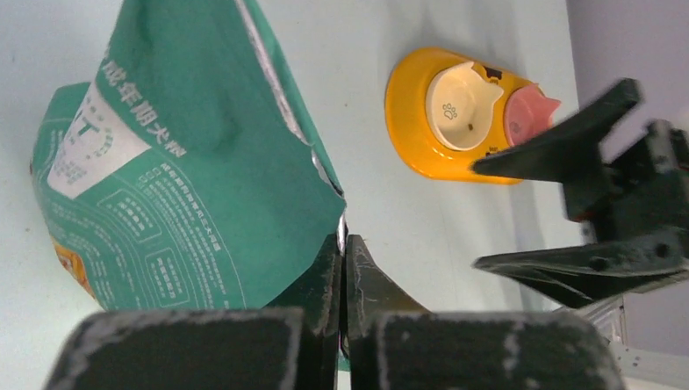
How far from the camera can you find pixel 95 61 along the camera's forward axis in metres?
0.399

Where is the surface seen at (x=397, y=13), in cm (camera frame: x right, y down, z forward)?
(8.2, -28.2, 58.4)

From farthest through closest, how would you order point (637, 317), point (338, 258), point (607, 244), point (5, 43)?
point (637, 317), point (5, 43), point (607, 244), point (338, 258)

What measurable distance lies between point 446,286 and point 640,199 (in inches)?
16.65

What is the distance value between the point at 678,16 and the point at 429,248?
0.654 m

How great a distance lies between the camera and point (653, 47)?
73.7 centimetres

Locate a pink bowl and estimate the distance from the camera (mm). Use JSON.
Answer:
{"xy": [524, 115], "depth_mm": 697}

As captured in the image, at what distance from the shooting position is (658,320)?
826mm

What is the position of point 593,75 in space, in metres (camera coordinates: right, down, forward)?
(0.568, -0.273, 0.842)

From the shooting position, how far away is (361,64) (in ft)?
1.812

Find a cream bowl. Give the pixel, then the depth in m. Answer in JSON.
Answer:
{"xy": [458, 105], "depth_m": 0.604}

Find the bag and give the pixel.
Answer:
[178, 176]

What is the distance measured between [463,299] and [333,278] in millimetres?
611

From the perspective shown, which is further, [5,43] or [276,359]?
[5,43]

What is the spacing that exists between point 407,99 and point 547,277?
0.364m

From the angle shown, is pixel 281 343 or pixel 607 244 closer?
pixel 281 343

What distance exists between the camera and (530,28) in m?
0.738

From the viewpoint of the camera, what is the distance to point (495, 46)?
68.9 cm

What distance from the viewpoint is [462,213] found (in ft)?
2.126

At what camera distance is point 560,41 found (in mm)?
783
